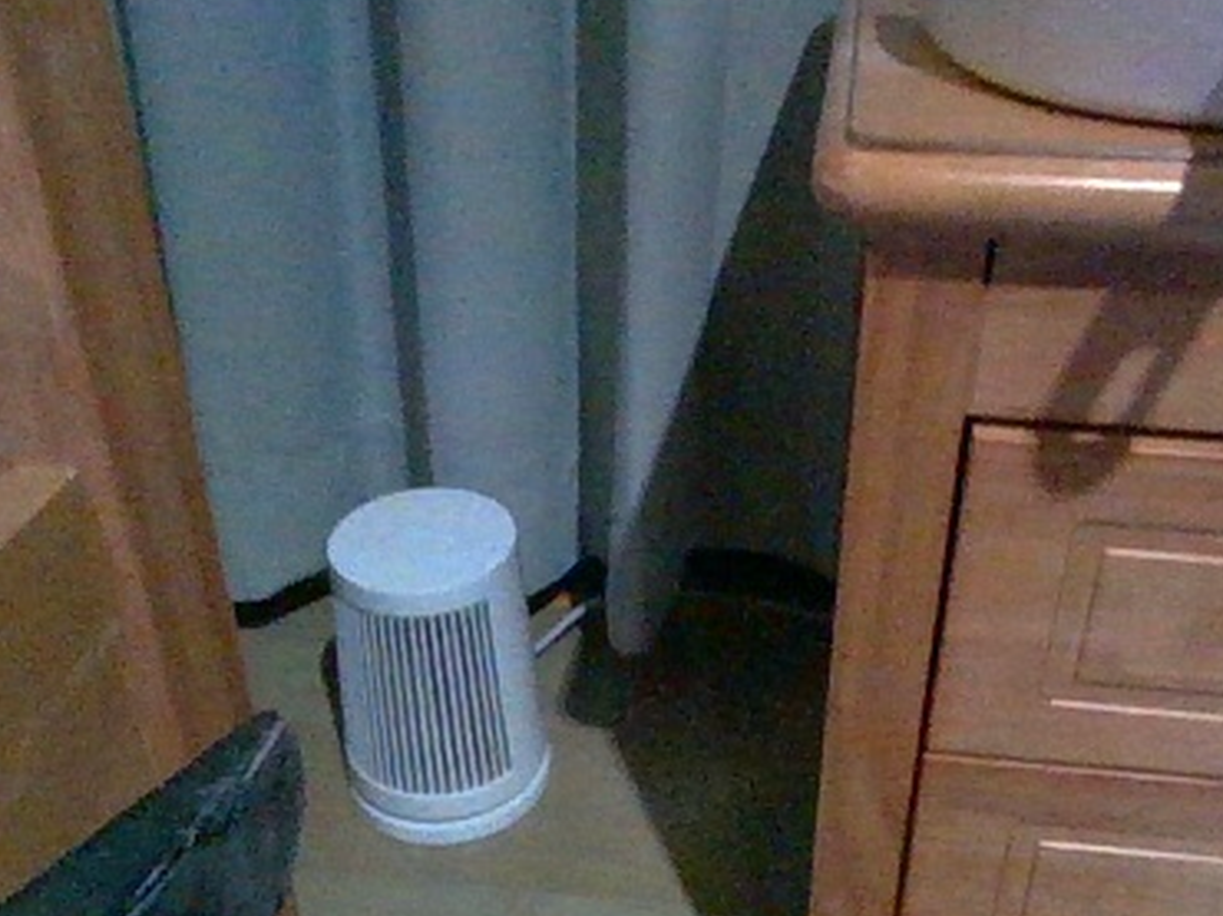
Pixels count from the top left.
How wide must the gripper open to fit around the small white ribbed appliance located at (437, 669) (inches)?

4.8 in

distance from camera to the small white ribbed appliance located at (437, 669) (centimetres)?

78.1 cm

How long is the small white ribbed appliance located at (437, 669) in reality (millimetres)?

223 mm

